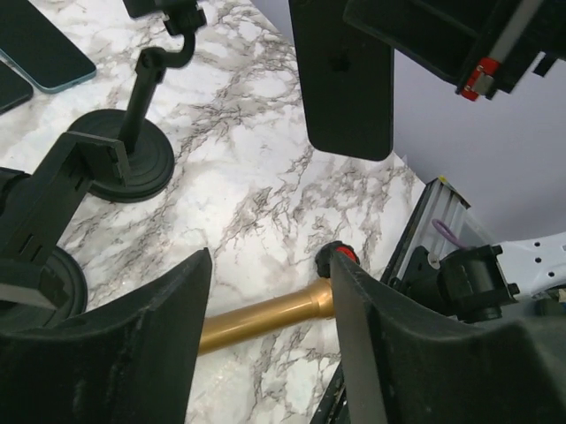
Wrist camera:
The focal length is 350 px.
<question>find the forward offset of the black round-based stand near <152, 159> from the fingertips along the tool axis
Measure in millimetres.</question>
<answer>217 mm</answer>
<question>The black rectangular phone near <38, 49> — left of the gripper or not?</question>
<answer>Yes</answer>
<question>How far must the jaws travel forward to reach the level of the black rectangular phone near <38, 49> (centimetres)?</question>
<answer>30.5 cm</answer>
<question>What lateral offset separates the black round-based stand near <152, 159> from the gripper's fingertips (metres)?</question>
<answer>Left: 0.143 m</answer>
